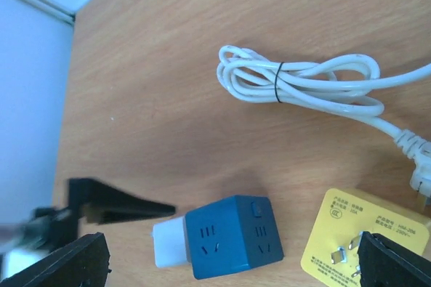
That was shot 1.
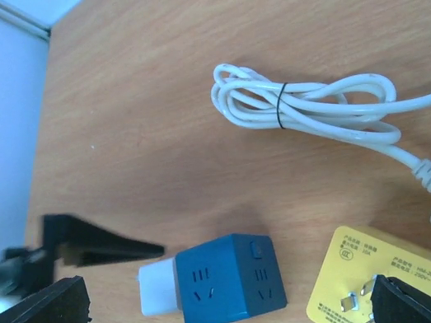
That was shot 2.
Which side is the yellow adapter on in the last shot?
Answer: right
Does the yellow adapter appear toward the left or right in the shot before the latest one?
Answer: right
